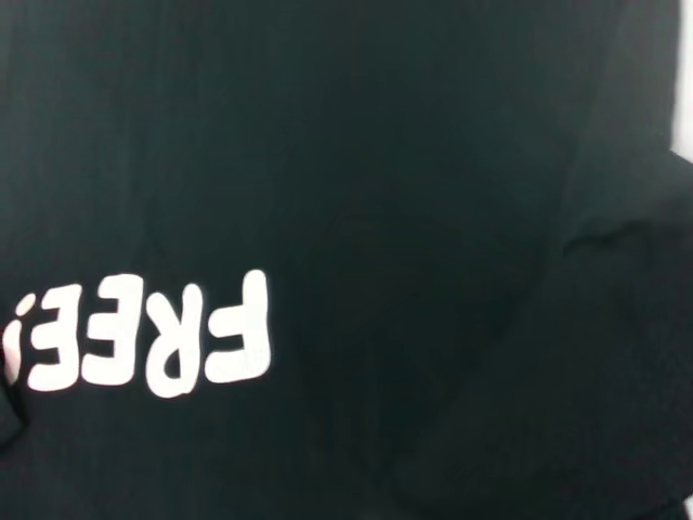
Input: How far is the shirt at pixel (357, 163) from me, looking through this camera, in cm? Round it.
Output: About 29 centimetres
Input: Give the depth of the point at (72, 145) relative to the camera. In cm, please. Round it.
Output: About 39 centimetres
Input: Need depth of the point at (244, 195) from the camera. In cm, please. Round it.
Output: About 31 centimetres
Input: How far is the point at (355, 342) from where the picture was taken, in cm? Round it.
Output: About 26 centimetres
